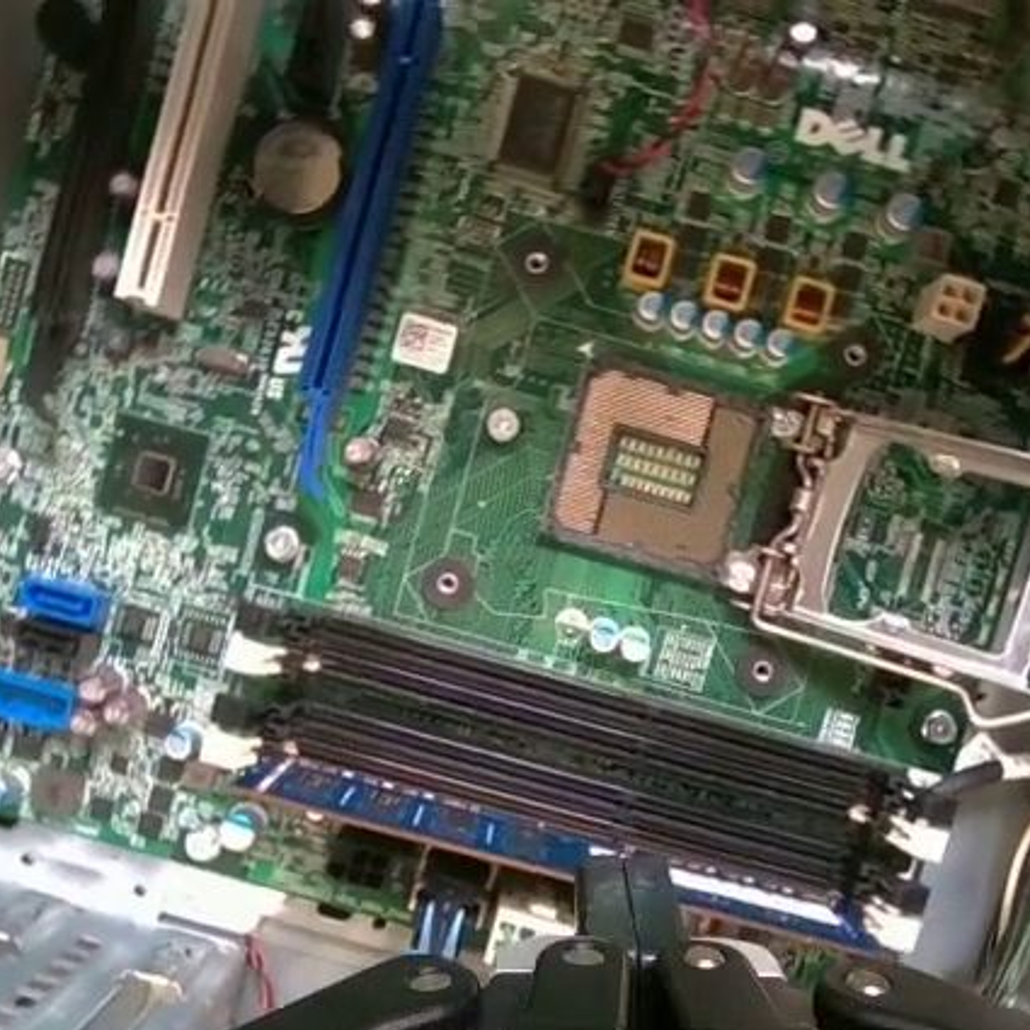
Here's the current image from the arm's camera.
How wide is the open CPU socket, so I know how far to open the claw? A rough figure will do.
4 centimeters.
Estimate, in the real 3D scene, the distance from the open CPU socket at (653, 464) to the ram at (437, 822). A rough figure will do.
9 centimeters.
